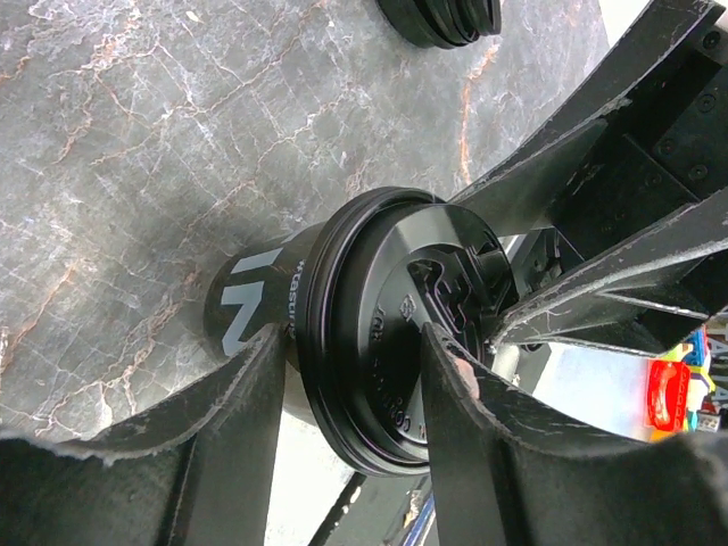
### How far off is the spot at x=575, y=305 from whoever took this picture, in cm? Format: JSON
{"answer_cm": 16.5}

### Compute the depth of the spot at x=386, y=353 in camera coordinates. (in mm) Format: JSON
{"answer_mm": 136}

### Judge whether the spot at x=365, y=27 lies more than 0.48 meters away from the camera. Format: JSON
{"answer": false}

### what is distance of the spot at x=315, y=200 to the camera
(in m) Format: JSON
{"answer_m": 0.249}

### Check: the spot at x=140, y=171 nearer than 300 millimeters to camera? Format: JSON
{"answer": true}

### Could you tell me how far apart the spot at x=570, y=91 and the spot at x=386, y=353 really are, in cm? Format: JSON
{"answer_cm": 43.5}

